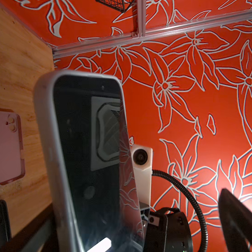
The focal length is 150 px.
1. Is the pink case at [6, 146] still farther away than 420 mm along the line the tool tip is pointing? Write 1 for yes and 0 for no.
0
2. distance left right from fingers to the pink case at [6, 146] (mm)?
About 305 mm left.
